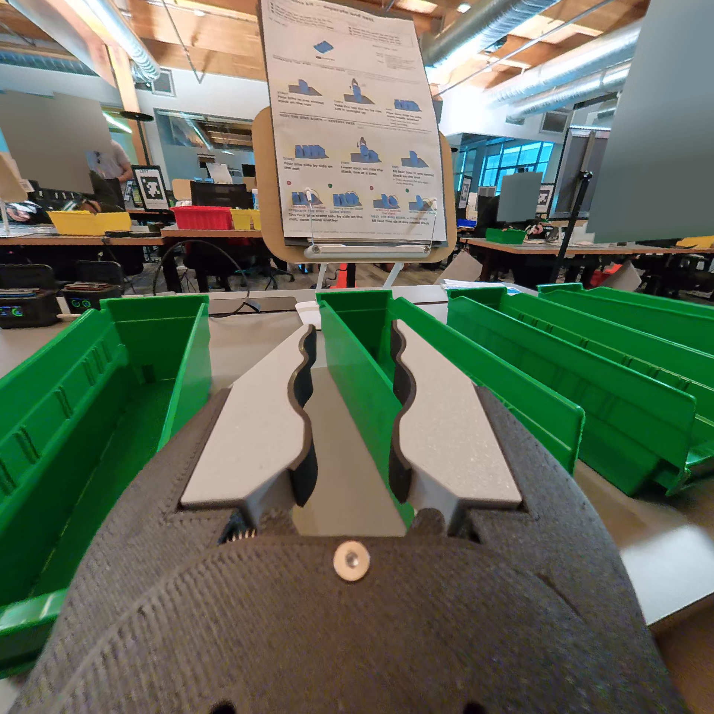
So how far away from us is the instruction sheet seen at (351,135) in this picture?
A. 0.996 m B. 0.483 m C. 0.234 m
B. 0.483 m

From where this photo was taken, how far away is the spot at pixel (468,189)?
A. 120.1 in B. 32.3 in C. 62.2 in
A. 120.1 in

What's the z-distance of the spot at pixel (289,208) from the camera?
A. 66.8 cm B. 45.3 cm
B. 45.3 cm

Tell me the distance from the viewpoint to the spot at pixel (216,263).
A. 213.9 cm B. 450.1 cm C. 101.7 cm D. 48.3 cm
A. 213.9 cm

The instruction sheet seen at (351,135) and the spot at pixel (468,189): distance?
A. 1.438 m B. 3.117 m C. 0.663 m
B. 3.117 m

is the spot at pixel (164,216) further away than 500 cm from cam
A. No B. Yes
A. No

